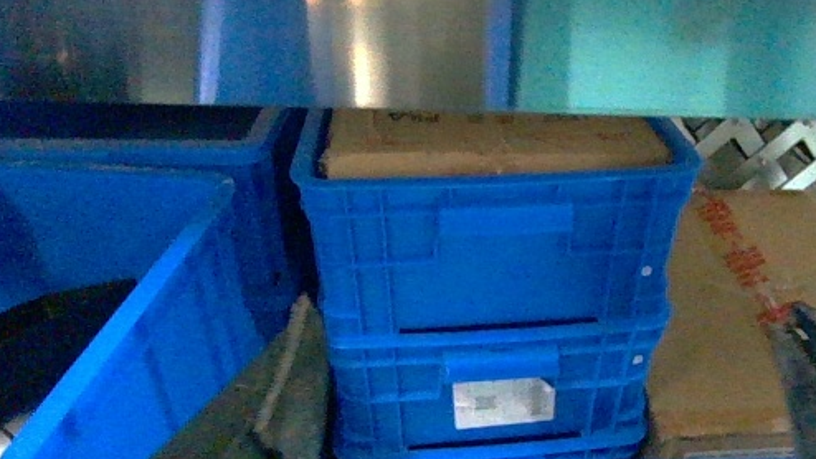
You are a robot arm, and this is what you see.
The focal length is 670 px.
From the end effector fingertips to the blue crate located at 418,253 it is 17.5 inches.
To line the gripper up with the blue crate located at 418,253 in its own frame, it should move 2.6 inches left and 9.8 inches down.
